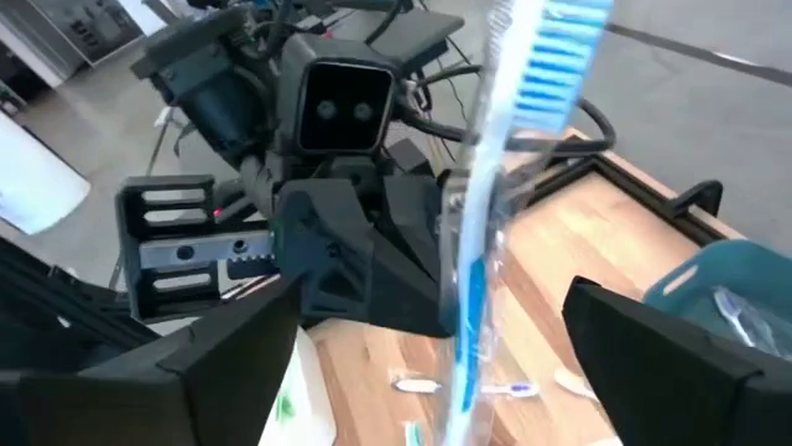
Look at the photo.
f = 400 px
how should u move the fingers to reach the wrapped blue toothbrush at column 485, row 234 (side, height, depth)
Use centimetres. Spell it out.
Right by one centimetre, then up by two centimetres, then back by one centimetre.
